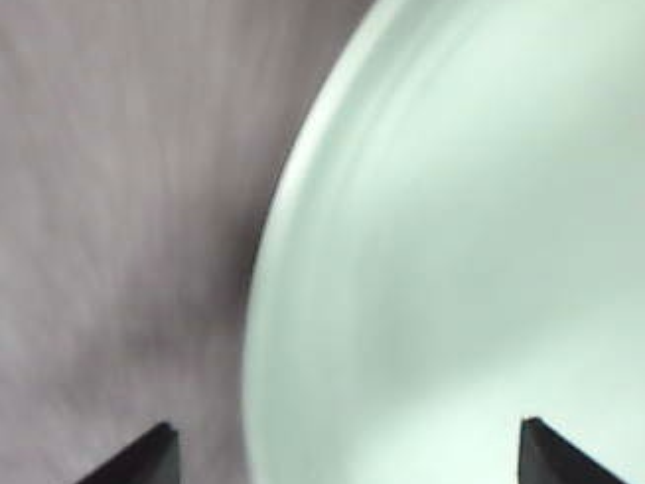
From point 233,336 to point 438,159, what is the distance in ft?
0.165

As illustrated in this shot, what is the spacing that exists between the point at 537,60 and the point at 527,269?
0.041 metres

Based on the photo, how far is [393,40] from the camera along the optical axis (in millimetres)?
134

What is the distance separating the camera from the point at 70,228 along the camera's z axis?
0.156m

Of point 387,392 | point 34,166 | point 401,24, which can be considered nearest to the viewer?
point 401,24

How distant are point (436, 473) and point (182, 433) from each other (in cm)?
5.3

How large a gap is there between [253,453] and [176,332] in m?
0.029

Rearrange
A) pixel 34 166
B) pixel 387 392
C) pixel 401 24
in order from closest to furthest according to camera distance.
pixel 401 24 < pixel 34 166 < pixel 387 392

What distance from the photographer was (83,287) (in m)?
0.160

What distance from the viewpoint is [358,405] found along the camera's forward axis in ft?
0.565

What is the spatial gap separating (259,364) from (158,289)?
0.090 feet

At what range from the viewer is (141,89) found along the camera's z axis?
0.150 m

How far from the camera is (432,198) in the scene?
0.528 feet

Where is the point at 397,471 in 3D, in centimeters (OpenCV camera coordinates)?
(1.5, 4.6, 18.0)

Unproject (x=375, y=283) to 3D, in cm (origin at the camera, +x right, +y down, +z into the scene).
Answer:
(1.0, 0.8, 16.4)

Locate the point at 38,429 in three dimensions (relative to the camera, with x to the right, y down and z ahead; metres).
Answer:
(-0.052, 0.035, 0.167)

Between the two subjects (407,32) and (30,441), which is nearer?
(407,32)

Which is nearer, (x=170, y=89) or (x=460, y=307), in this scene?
(x=170, y=89)

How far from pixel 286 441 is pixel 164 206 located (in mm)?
47

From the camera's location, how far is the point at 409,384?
0.573 ft

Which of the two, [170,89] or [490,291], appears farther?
[490,291]

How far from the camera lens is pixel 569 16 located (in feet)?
0.500

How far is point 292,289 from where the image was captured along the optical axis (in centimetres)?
15.0
